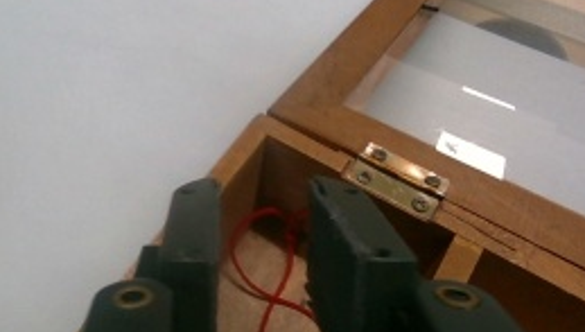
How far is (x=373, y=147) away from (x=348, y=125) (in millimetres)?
11

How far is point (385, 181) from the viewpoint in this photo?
0.135 m

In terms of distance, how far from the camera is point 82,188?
18.4 centimetres

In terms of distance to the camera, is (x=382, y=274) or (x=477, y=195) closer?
(x=382, y=274)

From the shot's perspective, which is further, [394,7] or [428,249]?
[394,7]

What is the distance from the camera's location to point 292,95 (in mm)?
153

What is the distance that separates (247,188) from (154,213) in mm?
51

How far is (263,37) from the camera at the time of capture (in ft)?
0.765

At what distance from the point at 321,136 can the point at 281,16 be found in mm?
116

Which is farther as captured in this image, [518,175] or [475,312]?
[518,175]

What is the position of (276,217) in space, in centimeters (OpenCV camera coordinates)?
(-0.6, 1.8, 17.3)

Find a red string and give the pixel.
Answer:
(274, 294)

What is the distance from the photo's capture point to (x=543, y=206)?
5.41 inches

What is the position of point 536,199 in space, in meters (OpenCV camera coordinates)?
(0.063, 0.009, 0.139)

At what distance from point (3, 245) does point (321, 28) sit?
0.548 feet

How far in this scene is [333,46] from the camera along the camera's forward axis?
0.177 m

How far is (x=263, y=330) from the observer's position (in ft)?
0.514

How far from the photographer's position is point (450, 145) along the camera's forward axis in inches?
8.13
